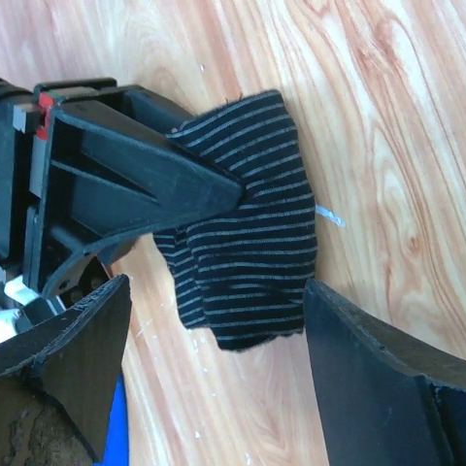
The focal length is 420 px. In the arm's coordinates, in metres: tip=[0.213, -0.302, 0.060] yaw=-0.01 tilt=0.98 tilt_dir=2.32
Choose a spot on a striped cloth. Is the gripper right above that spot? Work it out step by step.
Striped cloth: pixel (240, 256)
Where the gripper would land: (256, 273)
Gap right in the picture ≈ -0.007 m
Gap up in the picture ≈ 0.005 m
Picture right, in the arm's axes = (cos(yaw), sin(yaw)) = (cos(-0.01), sin(-0.01)) = (1.000, -0.010)
Picture up, in the arm's axes = (-sin(yaw), cos(yaw)) = (0.010, 1.000)
Move = gap right * picture right + gap up * picture up = -0.007 * (1.000, -0.010) + 0.005 * (0.010, 1.000) = (-0.007, 0.005) m
Target = tip + move = (0.213, -0.302) + (-0.007, 0.005) = (0.206, -0.297) m
Length of the move = sqrt((-0.007)^2 + 0.005^2) = 0.009 m
Lined up (within 0.02 m)? 0.009 < 0.02, so yes
